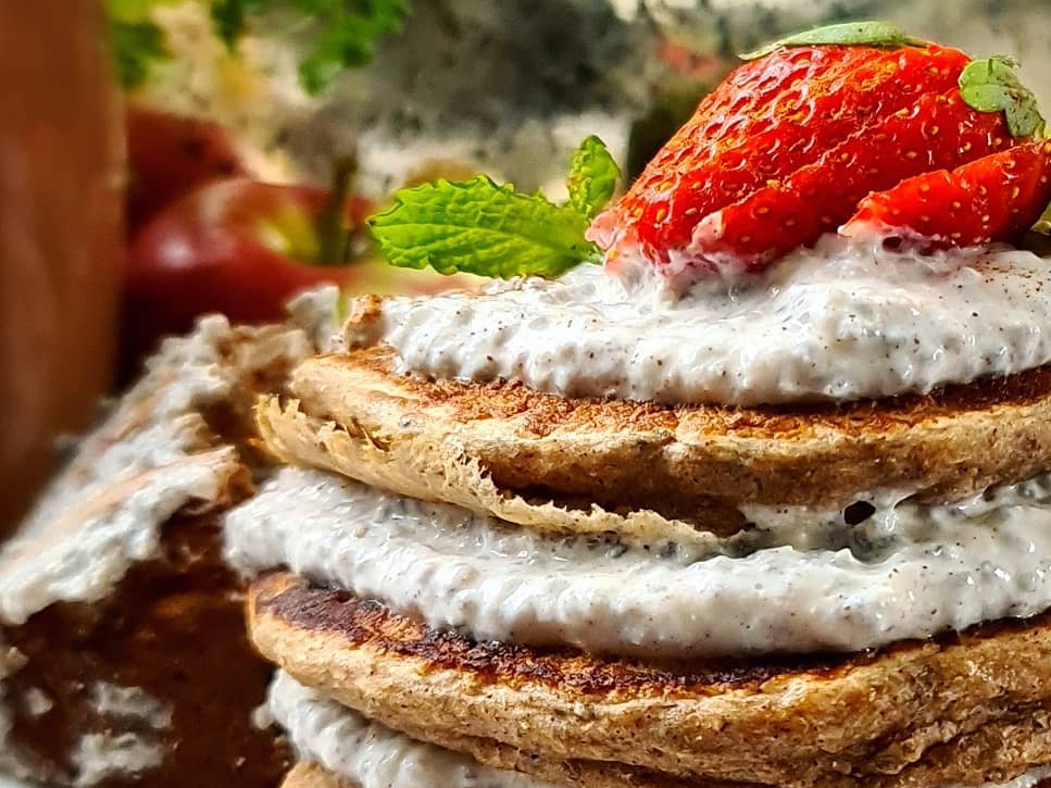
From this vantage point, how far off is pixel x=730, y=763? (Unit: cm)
It's roughly 24 cm from the lens.
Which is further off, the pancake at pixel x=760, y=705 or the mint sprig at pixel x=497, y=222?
Farther: the mint sprig
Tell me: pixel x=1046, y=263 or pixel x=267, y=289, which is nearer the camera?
Pixel x=1046, y=263 is in front.
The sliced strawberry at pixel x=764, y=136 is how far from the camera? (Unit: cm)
Estimated at 26 cm.
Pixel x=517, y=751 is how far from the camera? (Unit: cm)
Close to 25 cm.
